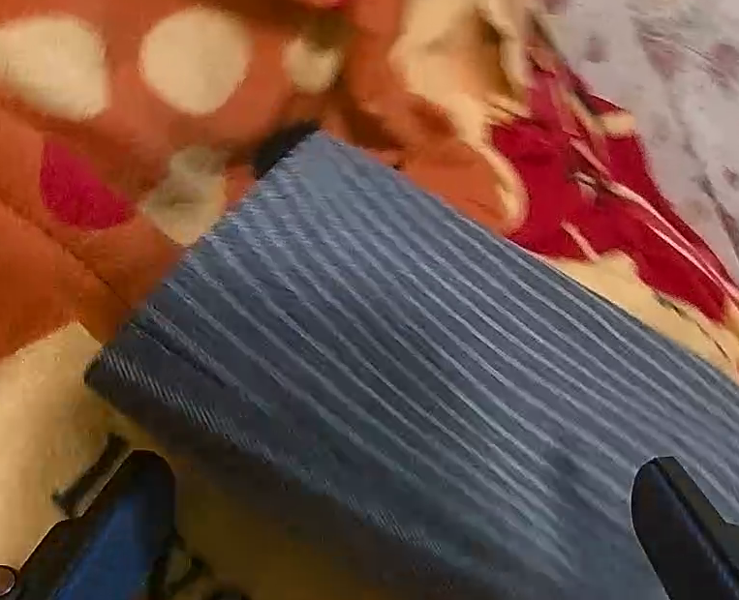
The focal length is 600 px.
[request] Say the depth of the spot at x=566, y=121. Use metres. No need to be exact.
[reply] Looks like 0.30 metres.
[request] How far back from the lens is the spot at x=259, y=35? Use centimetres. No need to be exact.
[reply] It's 16 centimetres away.
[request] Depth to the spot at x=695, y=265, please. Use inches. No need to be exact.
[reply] 12 inches, roughly.
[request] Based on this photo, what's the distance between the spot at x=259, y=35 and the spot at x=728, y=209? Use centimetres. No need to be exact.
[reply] Just about 31 centimetres.
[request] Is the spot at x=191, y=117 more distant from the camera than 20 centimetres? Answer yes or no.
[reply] no
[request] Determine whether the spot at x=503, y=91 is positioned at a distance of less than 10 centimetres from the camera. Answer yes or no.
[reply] no
